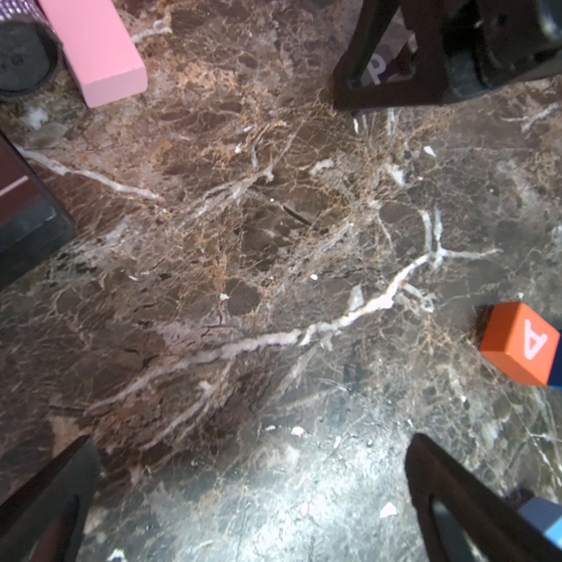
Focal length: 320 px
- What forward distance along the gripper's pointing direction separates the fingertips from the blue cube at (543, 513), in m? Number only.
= 0.023
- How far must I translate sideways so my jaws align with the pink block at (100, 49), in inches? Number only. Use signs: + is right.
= -2.5
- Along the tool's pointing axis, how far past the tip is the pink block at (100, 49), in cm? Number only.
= 9.9
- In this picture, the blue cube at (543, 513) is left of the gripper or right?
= right
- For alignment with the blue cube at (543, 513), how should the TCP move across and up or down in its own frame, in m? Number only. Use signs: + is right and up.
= [0.140, -0.076]
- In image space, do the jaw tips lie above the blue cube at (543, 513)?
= yes
